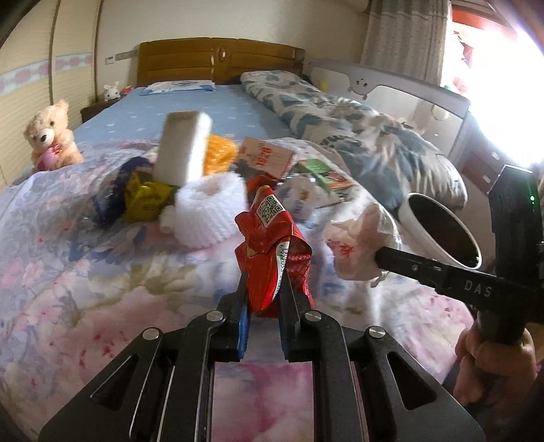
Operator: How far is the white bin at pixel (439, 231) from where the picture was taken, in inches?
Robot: I'd say 13.6 inches.
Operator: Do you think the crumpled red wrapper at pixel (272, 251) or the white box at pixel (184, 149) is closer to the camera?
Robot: Should be the crumpled red wrapper.
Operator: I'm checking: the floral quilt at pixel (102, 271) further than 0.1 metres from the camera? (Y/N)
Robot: Y.
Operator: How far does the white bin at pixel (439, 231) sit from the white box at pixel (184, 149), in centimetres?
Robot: Looks like 50.7 centimetres.
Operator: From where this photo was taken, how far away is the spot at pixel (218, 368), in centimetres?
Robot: Depth: 12.2 centimetres.
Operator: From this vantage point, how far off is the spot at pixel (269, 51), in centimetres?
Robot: The depth is 167.8 centimetres.
